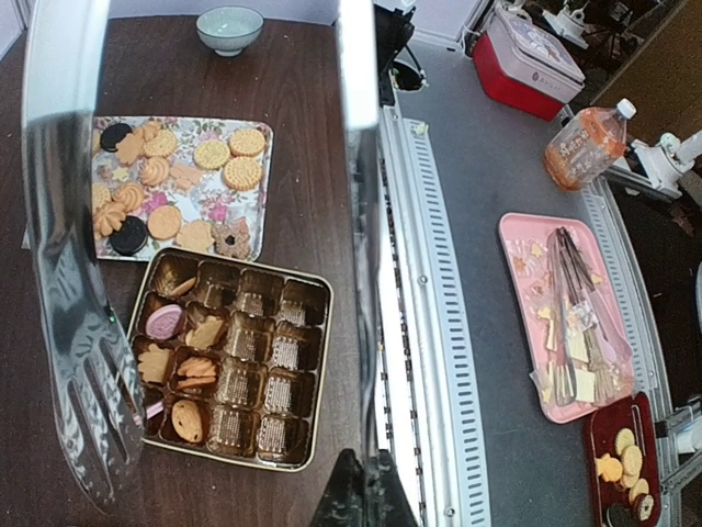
Input: What distance separates the empty cups at (274, 357) from the camera in millimeters?
Output: That's 347 mm.
Input: Give the depth of pixel (656, 466) relative to the camera. In millimeters, please.
Output: It's 412 mm away.
Input: Tell me how far into the scene pixel (491, 96) sits, measured from the camera. In millimeters, please.
Output: About 648 mm.
Input: Tell me how far it is between pixel (656, 466) and the empty cups at (274, 357). In millimeters, please.
Output: They're about 613 mm apart.
